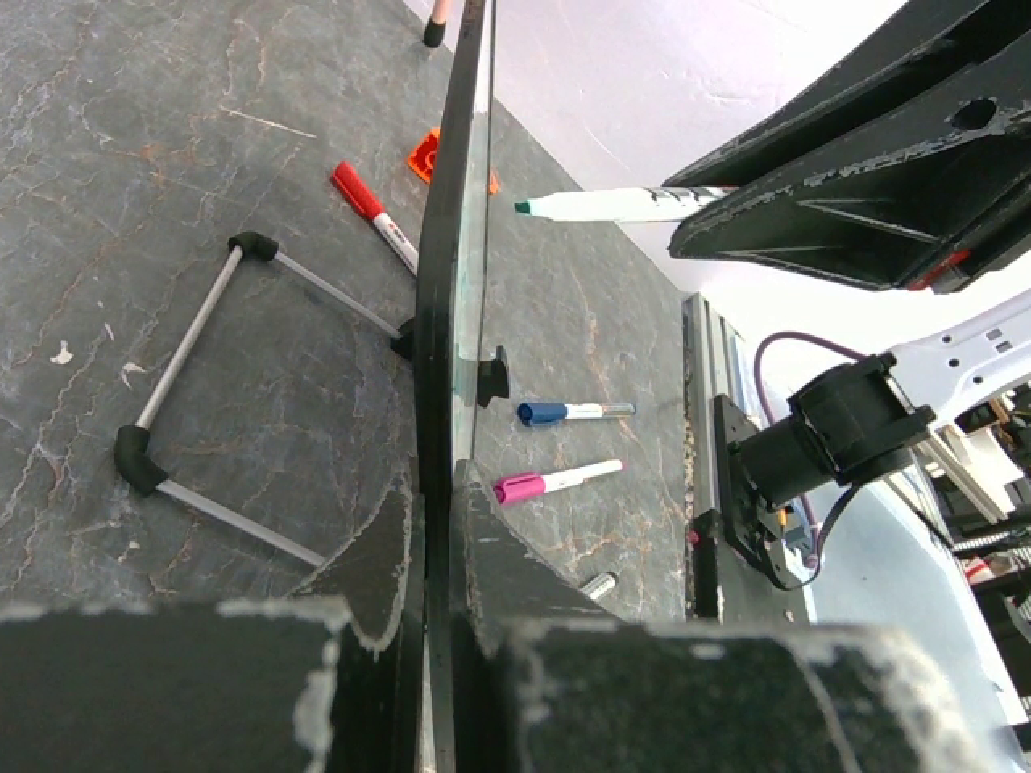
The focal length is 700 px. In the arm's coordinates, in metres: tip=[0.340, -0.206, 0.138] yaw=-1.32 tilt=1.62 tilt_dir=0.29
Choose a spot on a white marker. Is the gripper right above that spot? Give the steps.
White marker: pixel (622, 205)
Where the gripper would land: (204, 667)
Gap right in the picture ≈ 0.035 m
Gap up in the picture ≈ 0.089 m
Picture right, in the arm's axes = (cos(yaw), sin(yaw)) = (cos(-1.32), sin(-1.32)) = (0.248, -0.969)
Picture up, in the arm's axes = (-sin(yaw), cos(yaw)) = (0.969, 0.248)
Move = gap right * picture right + gap up * picture up = 0.035 * (0.248, -0.969) + 0.089 * (0.969, 0.248) = (0.095, -0.012) m
New position = tip + move = (0.340, -0.206) + (0.095, -0.012) = (0.435, -0.218) m
Length of the move = sqrt(0.095^2 + (-0.012)^2) = 0.096 m
Lined up (within 0.02 m)? 0.096 >= 0.02, so no
